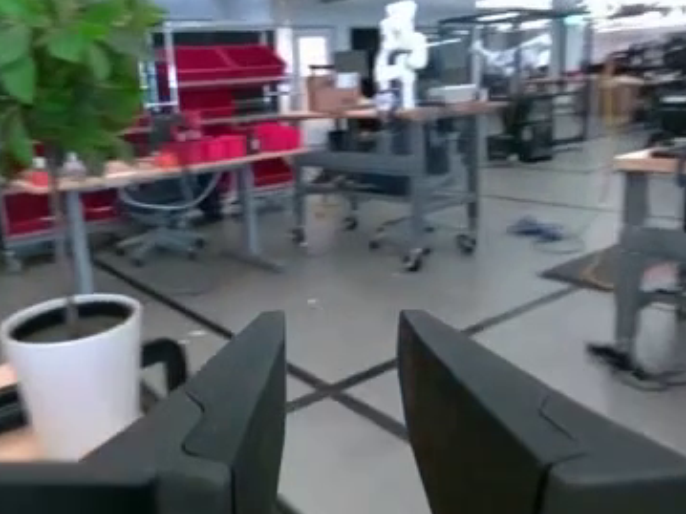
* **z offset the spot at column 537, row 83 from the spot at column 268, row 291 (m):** 2.15
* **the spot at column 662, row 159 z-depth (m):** 2.22
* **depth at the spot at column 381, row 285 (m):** 3.47
